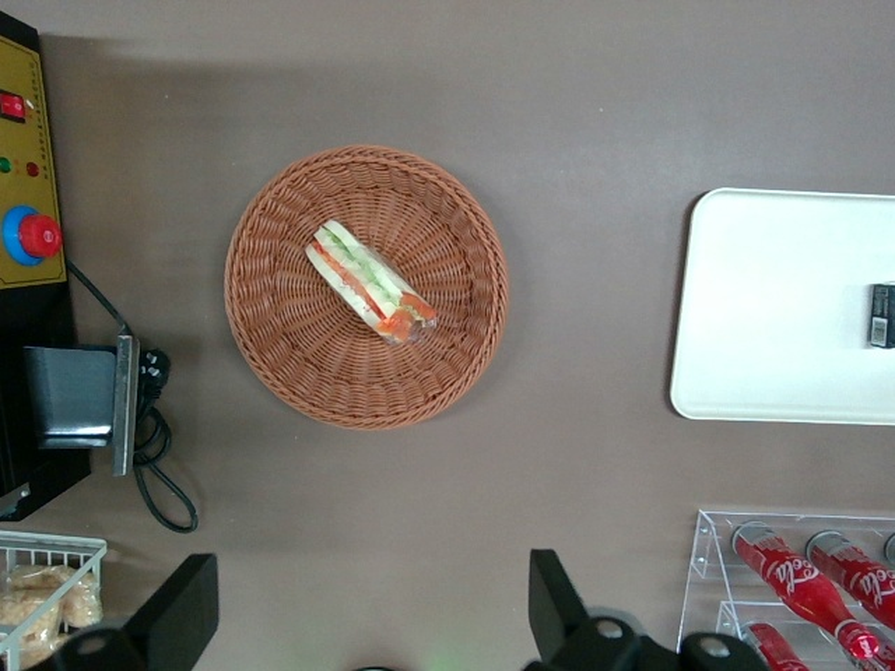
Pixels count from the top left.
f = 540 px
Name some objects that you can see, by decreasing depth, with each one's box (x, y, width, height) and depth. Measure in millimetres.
clear plastic bin: [678, 512, 217, 159], 699 mm
white plastic basket: [0, 531, 106, 140], 661 mm
packaged bread: [7, 565, 96, 63], 640 mm
white tray: [671, 189, 224, 236], 620 mm
round wicker basket: [225, 145, 283, 284], 610 mm
red cola bottle: [806, 531, 89, 97], 590 mm
red cola bottle: [731, 523, 147, 135], 569 mm
wrapped sandwich: [305, 219, 131, 125], 508 mm

